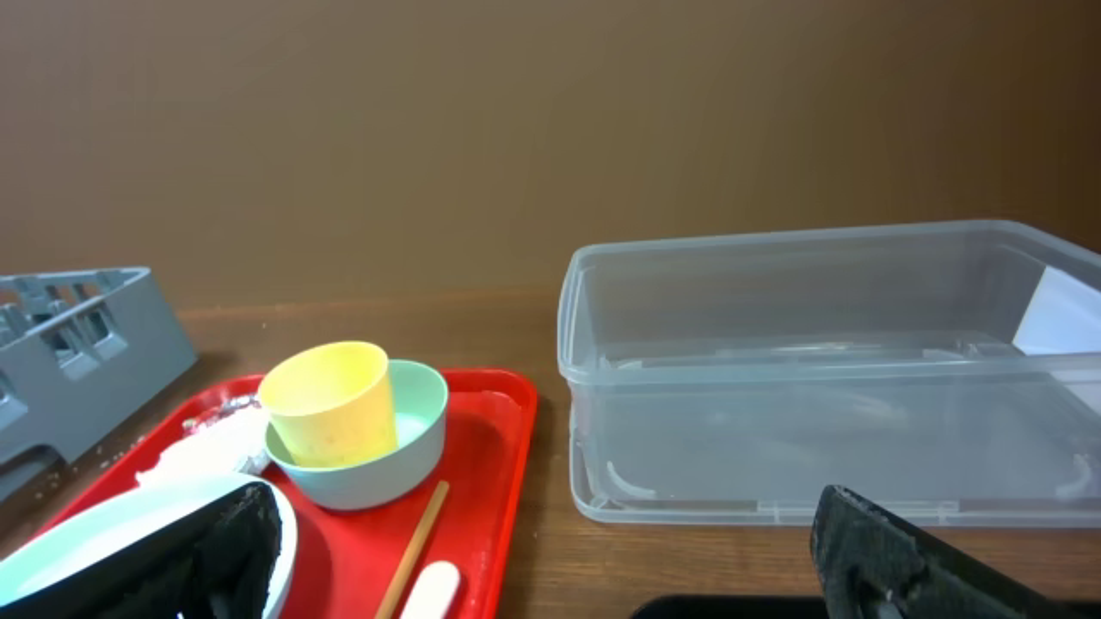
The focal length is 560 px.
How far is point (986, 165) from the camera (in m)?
0.518
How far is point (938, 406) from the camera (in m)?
0.270
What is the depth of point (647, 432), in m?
0.303
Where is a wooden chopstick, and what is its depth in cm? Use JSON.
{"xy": [425, 523], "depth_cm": 32.7}
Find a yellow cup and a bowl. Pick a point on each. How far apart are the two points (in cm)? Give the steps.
Yellow cup: pixel (341, 406), depth ≈ 30.5 cm
Bowl: pixel (356, 487), depth ≈ 32.5 cm
Gap in the image plane ≈ 5.1 cm
Depth gap = 32.5 - 30.5 = 2.0 cm
Distance = sqrt(gap in the image plane^2 + depth gap^2) = sqrt(5.1^2 + 2.0^2) = 5.5 cm
